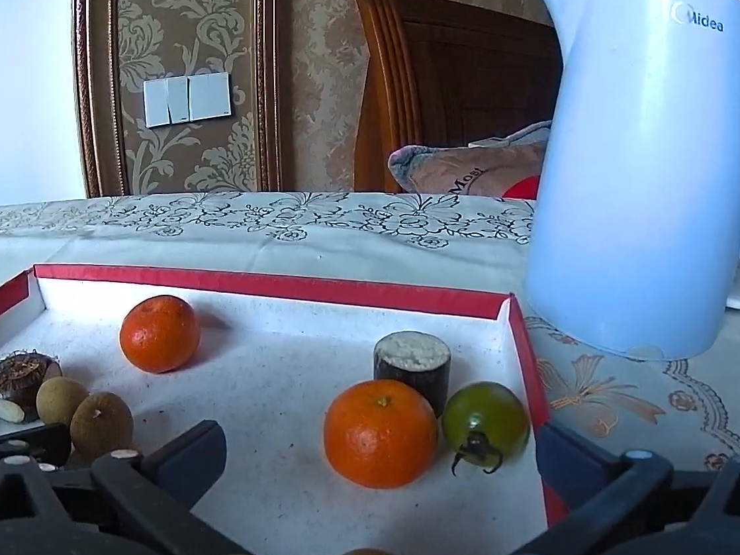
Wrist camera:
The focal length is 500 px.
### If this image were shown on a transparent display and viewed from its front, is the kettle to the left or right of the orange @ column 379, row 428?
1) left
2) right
2)

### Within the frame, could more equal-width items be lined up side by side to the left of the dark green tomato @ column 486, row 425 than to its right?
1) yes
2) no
1)

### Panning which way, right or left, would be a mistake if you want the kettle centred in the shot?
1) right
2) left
2)

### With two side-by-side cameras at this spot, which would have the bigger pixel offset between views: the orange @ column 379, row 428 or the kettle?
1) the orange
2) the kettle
1)

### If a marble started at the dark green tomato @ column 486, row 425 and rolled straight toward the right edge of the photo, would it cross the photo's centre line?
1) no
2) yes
1)

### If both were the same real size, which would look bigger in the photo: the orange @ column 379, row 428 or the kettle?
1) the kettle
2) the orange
2)

